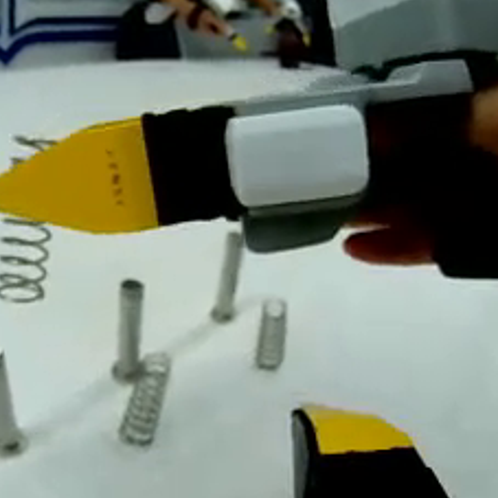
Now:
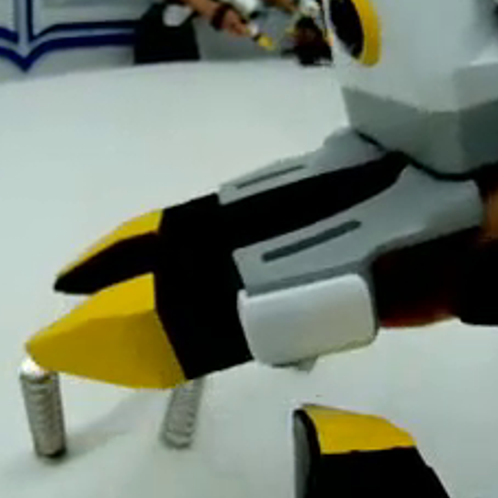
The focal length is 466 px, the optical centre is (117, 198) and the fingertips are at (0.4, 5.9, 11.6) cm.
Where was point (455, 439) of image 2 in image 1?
[430, 442]
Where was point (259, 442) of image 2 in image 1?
[224, 440]
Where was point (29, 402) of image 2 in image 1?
out of view
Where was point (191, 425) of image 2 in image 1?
[153, 422]
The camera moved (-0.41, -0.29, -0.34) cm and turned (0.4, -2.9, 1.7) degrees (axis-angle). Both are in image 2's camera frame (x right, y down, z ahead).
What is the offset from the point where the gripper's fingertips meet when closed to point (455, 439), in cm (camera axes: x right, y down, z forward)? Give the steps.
In image 1: (430, 442)
Lens distortion: too large to triangulate
Depth by eye ≈ 17.0 cm
Right of the camera ≈ 17.6 cm
Down from the camera ≈ 12.6 cm
Offset = (right, down, depth) - fingertips = (17.6, 12.6, 17.0) - (0.4, 5.9, 11.6) = (17.2, 6.7, 5.4) cm
Would the fingertips close on that exact spot? no
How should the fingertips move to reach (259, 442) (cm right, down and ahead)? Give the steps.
In image 1: (224, 440)
Lens distortion: too large to triangulate
Depth by eye ≈ 19.3 cm
Right of the camera ≈ 6.8 cm
Down from the camera ≈ 11.6 cm
Offset = (right, down, depth) - fingertips = (6.8, 11.6, 19.3) - (0.4, 5.9, 11.6) = (6.4, 5.7, 7.7) cm
Would the fingertips close on that exact spot? no
